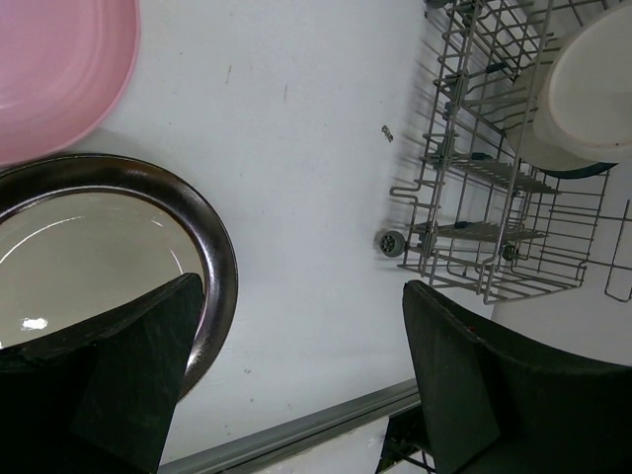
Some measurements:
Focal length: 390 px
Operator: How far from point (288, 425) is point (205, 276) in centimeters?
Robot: ~26.5 cm
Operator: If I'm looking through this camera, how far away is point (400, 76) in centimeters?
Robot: ~49.8 cm
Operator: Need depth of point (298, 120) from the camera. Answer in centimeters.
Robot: ~39.9 cm
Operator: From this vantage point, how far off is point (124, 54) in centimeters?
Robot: ~25.9 cm
